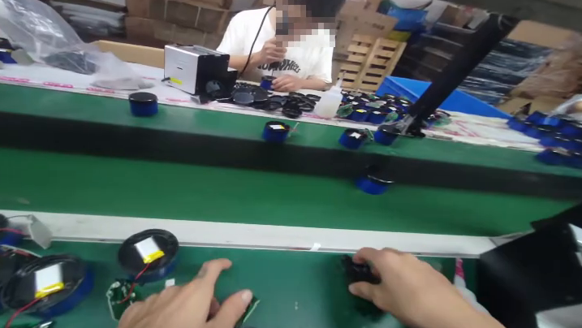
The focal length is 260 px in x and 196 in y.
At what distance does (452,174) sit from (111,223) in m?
0.702

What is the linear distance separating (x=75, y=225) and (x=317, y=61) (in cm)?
100.5

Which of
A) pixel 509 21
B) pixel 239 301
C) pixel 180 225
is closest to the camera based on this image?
pixel 239 301

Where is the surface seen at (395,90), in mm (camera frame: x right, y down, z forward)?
(577, -539, 1415)

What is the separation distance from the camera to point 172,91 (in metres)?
0.650

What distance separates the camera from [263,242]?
36.8cm

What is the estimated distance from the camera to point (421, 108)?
70.6 centimetres

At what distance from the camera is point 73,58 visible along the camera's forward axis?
2.016 ft

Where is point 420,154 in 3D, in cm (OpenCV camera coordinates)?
(33.6, -3.7, 70.4)

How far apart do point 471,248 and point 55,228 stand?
1.967ft

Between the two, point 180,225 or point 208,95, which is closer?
point 180,225

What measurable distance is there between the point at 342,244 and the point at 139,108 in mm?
547

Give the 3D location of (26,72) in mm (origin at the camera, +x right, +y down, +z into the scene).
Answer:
(-686, -309, 565)

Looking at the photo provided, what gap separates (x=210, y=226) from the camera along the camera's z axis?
360 millimetres

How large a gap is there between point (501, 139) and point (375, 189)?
0.758 m

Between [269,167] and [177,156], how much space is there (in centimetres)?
20.8

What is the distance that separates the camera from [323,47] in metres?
0.961

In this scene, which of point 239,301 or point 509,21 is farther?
point 509,21

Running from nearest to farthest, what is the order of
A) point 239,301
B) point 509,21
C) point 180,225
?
1. point 239,301
2. point 180,225
3. point 509,21

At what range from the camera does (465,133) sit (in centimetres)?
92.3

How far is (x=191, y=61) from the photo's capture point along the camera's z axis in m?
0.600

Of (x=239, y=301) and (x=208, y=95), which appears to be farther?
(x=208, y=95)

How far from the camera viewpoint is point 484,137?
0.935 metres
